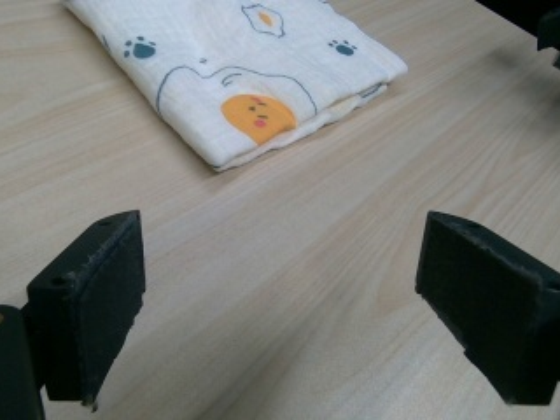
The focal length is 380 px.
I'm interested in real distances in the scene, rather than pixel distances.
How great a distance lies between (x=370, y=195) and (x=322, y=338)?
0.077 meters

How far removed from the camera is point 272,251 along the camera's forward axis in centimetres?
15.0

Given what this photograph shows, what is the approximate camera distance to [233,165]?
0.542 feet

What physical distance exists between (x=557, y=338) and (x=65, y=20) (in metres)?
0.240

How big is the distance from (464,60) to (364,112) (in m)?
0.134

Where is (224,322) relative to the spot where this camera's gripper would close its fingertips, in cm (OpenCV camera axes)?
(-2.0, 3.2, 1.5)

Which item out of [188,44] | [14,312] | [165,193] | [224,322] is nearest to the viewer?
[14,312]

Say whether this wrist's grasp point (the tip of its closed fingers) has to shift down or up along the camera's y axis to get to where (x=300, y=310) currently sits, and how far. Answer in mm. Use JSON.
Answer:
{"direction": "down", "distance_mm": 30}

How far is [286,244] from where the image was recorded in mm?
154

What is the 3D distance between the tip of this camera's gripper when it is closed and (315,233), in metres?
0.051

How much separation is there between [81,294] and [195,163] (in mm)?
108

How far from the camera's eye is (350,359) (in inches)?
5.29

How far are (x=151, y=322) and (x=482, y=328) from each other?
9.3 cm

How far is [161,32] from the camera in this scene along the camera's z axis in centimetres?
18.5

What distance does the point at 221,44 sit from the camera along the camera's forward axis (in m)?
0.198

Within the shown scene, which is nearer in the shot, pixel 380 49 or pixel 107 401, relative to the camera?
pixel 107 401

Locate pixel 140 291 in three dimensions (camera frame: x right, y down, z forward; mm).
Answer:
(-34, 20, 90)

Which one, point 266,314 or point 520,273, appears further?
point 266,314

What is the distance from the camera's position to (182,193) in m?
0.153

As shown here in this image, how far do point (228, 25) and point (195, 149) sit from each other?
8.7cm

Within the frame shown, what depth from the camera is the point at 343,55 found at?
22.4cm

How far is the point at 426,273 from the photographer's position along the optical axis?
94 millimetres

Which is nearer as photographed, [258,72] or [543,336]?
[543,336]

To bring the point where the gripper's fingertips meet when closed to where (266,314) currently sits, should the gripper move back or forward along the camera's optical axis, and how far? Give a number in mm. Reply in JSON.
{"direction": "forward", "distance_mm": 22}

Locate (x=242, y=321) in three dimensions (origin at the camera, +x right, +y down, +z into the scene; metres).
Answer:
(-0.013, 0.038, 0.130)

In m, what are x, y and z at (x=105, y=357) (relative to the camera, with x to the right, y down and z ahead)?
(-0.034, 0.029, 0.071)

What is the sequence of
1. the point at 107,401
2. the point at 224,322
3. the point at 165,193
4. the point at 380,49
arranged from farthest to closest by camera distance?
1. the point at 380,49
2. the point at 165,193
3. the point at 224,322
4. the point at 107,401
